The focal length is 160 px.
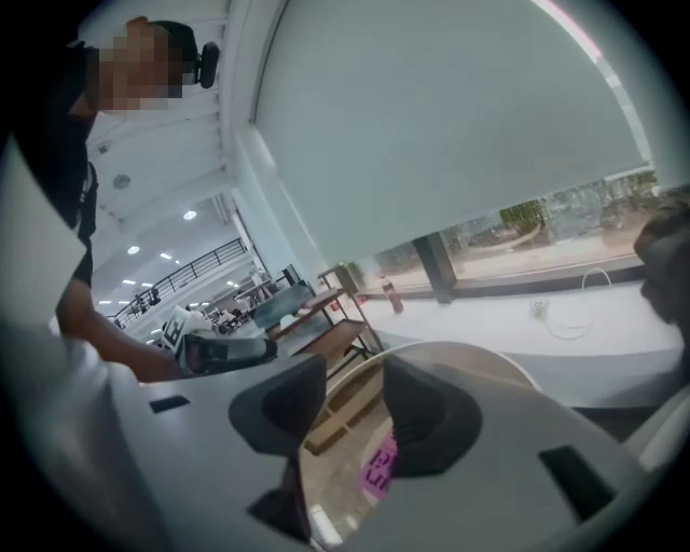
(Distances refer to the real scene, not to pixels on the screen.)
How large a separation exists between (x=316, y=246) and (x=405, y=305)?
2.936ft

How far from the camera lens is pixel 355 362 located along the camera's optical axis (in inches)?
41.85

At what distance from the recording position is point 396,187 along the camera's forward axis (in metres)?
0.598

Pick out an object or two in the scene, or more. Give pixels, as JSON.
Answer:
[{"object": "pink book", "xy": [378, 466]}]

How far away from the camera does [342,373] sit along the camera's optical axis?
1016mm

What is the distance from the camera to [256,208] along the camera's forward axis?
1686mm

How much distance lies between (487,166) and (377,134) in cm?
42.1

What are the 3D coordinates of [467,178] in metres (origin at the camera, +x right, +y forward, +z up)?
(0.359, 0.393, 0.293)

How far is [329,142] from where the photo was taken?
2.353 ft

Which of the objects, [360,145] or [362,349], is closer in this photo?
[360,145]

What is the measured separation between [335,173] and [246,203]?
6.492ft

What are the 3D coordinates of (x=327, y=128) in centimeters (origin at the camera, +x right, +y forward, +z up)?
(-11.8, 67.5, 75.1)

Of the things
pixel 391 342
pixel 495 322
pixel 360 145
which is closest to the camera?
pixel 495 322

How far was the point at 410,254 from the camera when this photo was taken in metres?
0.921

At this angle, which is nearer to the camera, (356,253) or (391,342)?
(391,342)

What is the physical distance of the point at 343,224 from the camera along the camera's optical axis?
0.973 meters

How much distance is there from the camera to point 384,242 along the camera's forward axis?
2.604 feet

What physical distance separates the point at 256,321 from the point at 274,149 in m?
1.472
